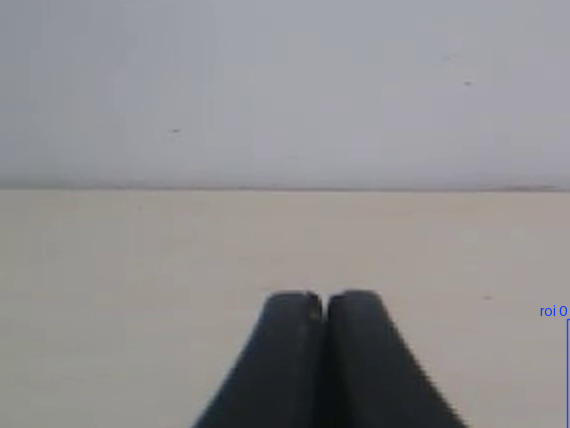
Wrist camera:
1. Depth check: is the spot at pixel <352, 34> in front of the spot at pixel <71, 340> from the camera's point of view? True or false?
False.
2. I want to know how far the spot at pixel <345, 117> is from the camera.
About 25.8in.
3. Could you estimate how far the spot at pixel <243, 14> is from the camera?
About 24.6in.
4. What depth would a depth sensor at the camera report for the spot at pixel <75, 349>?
About 20.2in.
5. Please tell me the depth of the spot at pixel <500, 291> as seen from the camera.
About 21.6in.
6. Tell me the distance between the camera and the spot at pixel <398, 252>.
About 23.1in.
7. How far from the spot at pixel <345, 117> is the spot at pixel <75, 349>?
About 9.5in.
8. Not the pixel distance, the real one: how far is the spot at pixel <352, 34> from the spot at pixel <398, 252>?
About 5.7in.
